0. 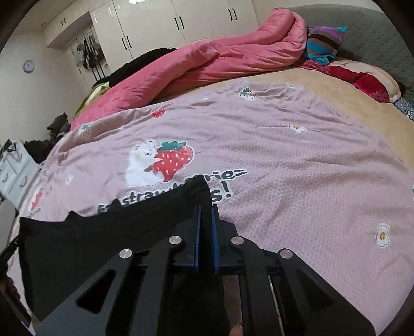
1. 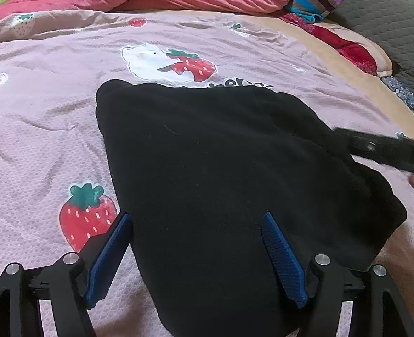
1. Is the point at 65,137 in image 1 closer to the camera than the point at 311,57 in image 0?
yes
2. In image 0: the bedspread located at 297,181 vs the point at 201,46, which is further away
point at 201,46
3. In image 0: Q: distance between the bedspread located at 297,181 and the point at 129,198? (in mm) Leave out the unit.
249
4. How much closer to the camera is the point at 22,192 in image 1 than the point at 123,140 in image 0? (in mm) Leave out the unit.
255
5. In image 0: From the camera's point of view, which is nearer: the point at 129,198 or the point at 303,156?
point at 303,156
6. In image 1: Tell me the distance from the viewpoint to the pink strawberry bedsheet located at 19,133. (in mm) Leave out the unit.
178
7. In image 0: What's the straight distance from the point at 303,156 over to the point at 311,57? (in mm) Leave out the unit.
956
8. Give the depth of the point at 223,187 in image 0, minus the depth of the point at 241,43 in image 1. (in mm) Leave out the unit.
-225
